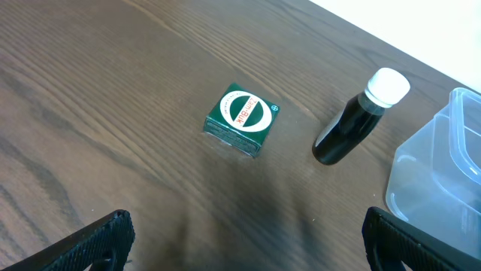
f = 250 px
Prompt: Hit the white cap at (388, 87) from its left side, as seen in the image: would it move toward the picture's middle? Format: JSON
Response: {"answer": "no"}

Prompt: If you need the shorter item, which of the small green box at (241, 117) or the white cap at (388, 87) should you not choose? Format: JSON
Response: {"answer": "the small green box"}

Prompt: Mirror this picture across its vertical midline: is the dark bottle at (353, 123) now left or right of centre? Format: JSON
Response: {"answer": "left"}

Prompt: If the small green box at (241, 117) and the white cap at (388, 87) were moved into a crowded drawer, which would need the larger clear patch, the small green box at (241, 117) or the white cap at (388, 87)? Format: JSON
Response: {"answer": "the small green box"}

